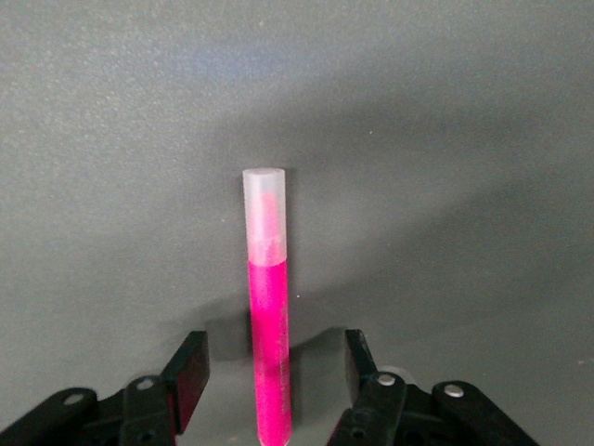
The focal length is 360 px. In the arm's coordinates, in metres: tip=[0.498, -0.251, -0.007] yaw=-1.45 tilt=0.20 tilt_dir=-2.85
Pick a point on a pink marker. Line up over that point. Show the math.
Pink marker: at (269, 316)
Going straight down, the gripper lands at: (277, 363)
Gap right in the picture ≈ -0.001 m
Gap up in the picture ≈ 0.029 m
Picture right, in the arm's axes = (cos(yaw), sin(yaw)) = (cos(-1.45), sin(-1.45)) = (0.121, -0.993)
Picture up, in the arm's axes = (-sin(yaw), cos(yaw)) = (0.993, 0.121)
Move = gap right * picture right + gap up * picture up = -0.001 * (0.121, -0.993) + 0.029 * (0.993, 0.121) = (0.029, 0.005) m
Goal = tip + move = (0.498, -0.251) + (0.029, 0.005) = (0.527, -0.246) m
Length of the move = sqrt(0.029^2 + 0.005^2) = 0.029 m
Lined up before the move (within 0.02 m)? 0.029 >= 0.02, so no
